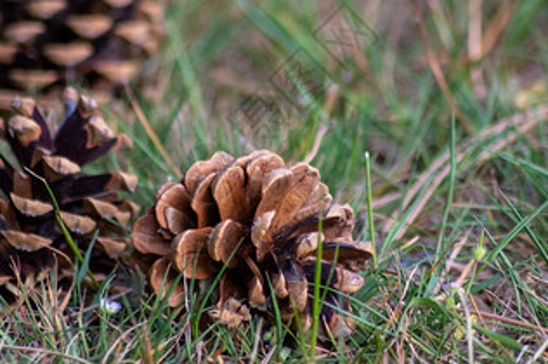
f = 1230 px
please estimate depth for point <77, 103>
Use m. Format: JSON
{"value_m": 0.32}
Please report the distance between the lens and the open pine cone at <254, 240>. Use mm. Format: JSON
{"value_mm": 291}
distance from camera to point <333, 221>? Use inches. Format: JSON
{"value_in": 12}
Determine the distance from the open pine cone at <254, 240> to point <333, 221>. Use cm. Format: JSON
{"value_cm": 2}
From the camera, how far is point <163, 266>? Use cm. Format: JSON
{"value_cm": 30}
